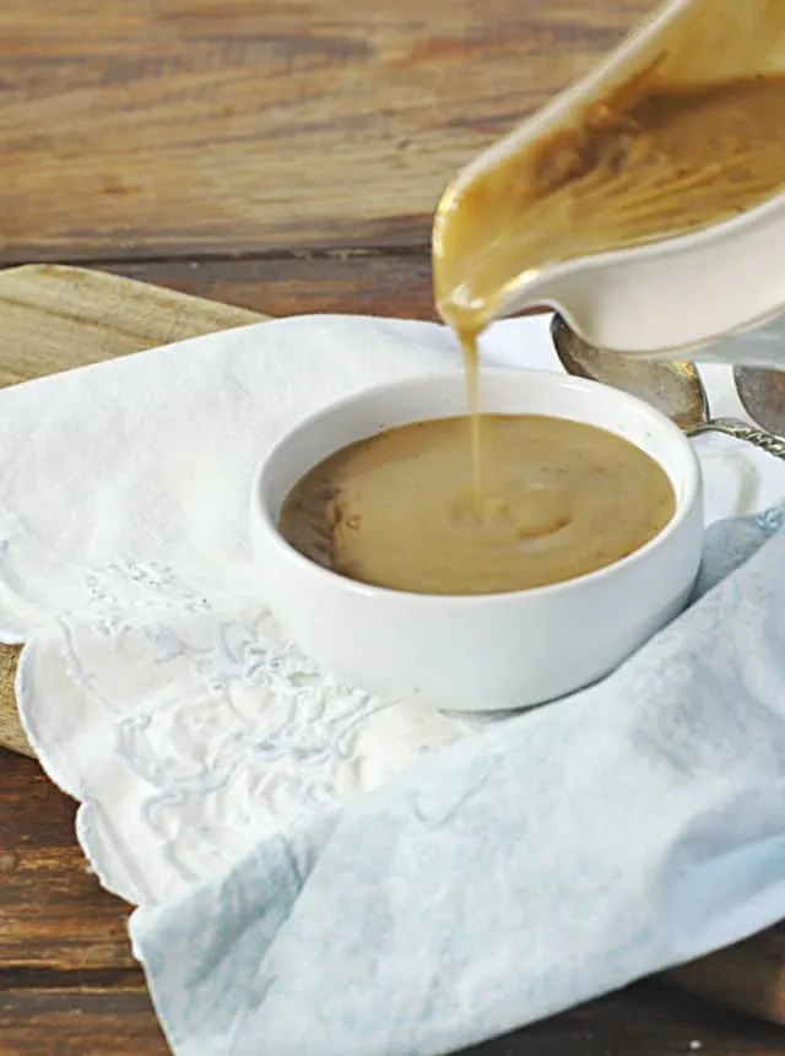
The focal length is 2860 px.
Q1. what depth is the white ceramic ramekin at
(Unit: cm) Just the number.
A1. 68.7

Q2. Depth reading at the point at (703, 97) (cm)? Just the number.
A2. 74.0

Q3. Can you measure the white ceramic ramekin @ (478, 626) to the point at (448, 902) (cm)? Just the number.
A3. 7.5

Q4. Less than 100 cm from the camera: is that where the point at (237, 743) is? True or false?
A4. True

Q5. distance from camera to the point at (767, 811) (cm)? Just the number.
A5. 66.3

